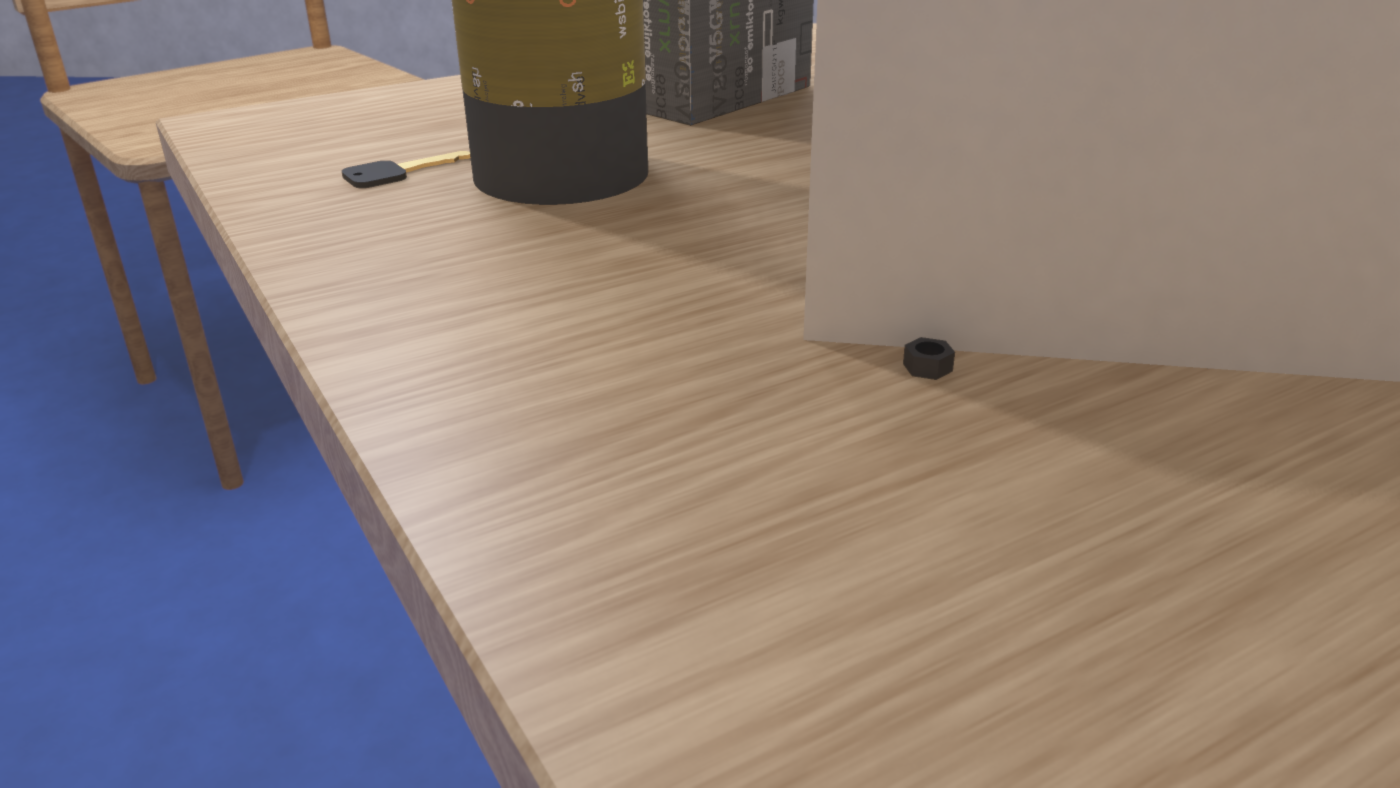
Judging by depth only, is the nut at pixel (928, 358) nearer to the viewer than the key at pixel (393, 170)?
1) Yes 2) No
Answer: 1
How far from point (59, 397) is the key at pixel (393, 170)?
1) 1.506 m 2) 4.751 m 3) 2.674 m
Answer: 1
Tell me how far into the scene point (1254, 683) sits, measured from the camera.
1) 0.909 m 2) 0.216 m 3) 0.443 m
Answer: 2
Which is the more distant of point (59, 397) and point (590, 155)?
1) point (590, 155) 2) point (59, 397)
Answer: 2
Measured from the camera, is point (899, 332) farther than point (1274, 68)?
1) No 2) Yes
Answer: 2
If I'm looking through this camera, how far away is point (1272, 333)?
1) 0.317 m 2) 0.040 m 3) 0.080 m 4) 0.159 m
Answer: 1
